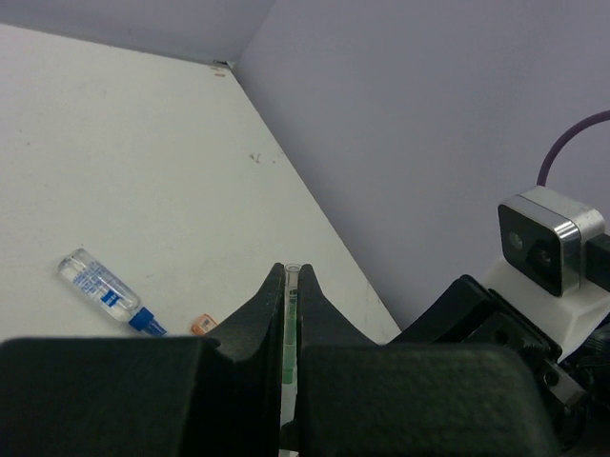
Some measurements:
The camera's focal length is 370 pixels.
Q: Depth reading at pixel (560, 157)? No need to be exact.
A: ~57 cm
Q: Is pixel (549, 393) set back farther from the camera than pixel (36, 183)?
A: nope
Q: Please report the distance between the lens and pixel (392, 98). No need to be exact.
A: ~70 cm
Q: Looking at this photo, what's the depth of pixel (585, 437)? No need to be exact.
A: ~21 cm
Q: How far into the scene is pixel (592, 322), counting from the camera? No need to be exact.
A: ~17 cm
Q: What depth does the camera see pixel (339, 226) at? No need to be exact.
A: ~81 cm
